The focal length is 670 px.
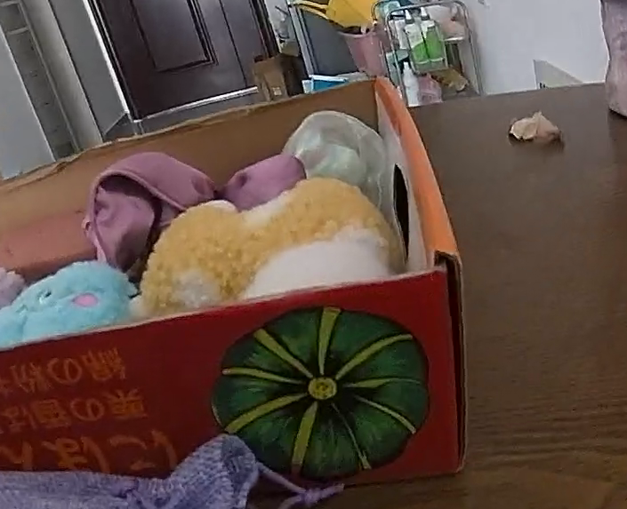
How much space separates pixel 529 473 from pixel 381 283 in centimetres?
7.9

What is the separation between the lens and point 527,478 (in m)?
0.182

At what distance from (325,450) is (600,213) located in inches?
8.65

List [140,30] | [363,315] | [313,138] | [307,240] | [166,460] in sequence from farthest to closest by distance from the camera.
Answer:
[140,30] > [313,138] > [307,240] > [166,460] > [363,315]

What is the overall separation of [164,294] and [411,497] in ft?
0.409

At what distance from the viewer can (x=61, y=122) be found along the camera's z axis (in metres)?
3.813

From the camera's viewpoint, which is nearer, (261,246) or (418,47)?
(261,246)

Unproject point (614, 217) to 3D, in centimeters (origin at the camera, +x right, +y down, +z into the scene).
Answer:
(15.6, -2.5, 31.7)

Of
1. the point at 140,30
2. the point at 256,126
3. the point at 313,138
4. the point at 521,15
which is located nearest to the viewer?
the point at 313,138

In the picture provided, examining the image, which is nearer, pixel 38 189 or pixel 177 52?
pixel 38 189

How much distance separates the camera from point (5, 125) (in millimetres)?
3023

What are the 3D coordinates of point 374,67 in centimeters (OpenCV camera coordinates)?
(25.9, -74.4, 254.7)

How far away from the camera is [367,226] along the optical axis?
23.6 cm

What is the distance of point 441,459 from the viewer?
185mm

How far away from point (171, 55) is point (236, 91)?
536mm

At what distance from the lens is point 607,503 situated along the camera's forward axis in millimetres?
166

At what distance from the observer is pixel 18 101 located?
3200 mm

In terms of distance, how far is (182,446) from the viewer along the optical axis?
0.184 meters

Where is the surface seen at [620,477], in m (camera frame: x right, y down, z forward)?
(0.094, 0.060, 0.174)

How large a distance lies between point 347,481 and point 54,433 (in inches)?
3.55

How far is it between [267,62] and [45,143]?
1412 millimetres

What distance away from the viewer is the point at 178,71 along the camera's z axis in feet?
15.179
